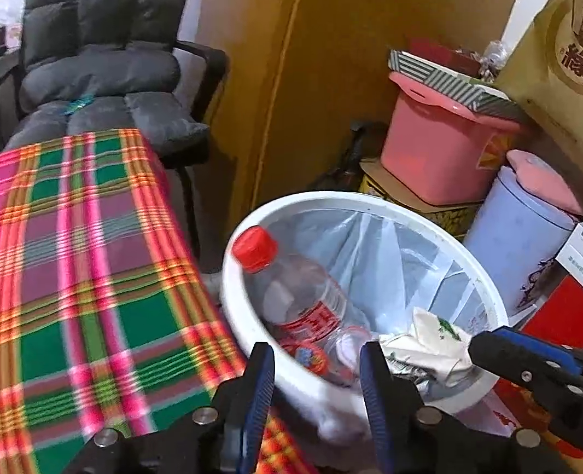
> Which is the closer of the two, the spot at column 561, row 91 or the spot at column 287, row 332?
The spot at column 287, row 332
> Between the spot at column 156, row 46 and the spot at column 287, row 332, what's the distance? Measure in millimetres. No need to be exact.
797 mm
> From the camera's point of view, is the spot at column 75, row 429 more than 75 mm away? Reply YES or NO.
YES
